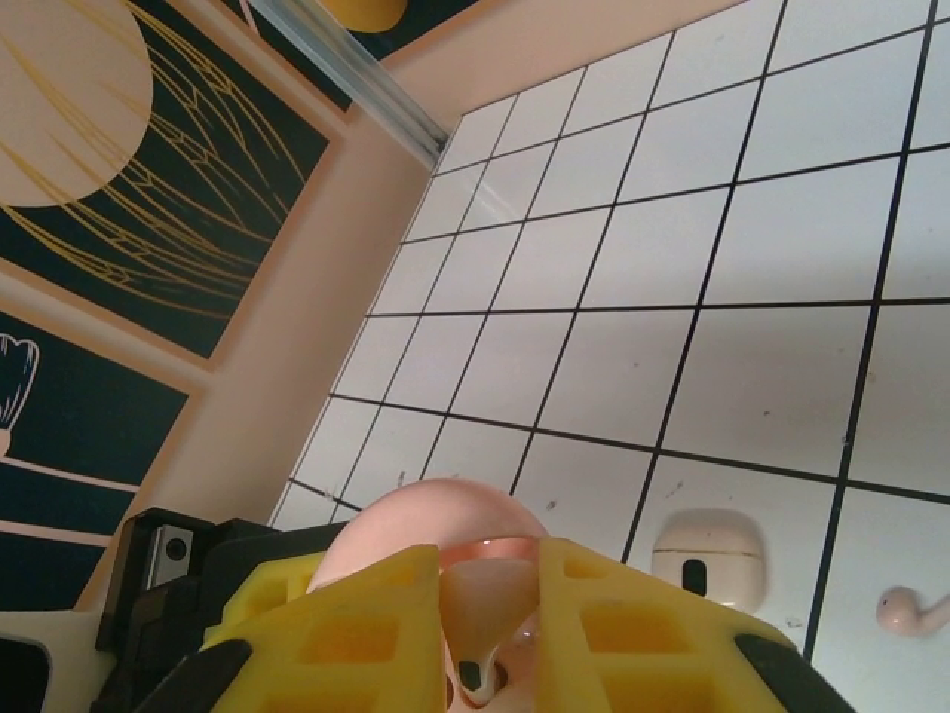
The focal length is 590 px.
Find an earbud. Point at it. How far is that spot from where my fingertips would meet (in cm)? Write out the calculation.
Where the fingertips would meet: pixel (487, 579), depth ≈ 9.3 cm
Earbud: pixel (901, 617), depth ≈ 24.0 cm
Forward = object depth - fingertip depth = 24.0 - 9.3 = 14.7 cm
Right of the fingertips ≈ 17.4 cm
Down from the fingertips ≈ 7.1 cm
Straight-line distance = √(forward² + right² + down²) = √(14.7² + 17.4² + 7.1²) = 23.9 cm
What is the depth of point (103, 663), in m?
0.141
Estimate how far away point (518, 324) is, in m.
0.494
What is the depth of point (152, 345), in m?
0.605
